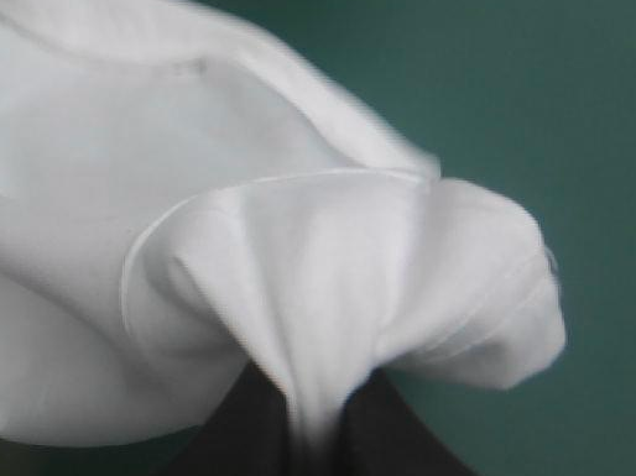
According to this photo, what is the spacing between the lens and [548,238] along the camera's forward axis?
451mm

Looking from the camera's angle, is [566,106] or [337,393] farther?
[566,106]

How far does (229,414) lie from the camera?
0.09m

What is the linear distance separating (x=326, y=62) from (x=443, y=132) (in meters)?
0.11

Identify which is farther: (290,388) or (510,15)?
(510,15)

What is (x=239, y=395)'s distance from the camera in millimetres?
94

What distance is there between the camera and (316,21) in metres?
0.52

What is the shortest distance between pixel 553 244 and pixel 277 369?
392 mm

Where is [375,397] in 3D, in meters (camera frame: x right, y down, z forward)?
(0.009, 0.024, 0.093)

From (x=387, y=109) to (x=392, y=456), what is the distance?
0.43 m

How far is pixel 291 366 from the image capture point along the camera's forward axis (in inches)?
4.03

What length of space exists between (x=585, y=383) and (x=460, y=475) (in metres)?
0.39

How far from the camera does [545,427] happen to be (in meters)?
0.41

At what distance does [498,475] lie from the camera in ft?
1.33

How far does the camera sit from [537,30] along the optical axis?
1.649 feet

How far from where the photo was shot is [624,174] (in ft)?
1.52

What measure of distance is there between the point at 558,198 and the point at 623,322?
0.10 metres

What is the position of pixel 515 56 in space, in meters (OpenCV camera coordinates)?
(0.160, -0.148, 0.497)

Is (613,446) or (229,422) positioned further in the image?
(613,446)

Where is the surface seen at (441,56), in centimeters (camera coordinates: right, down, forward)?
(10.1, -14.9, 50.0)

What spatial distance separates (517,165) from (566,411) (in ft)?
0.59
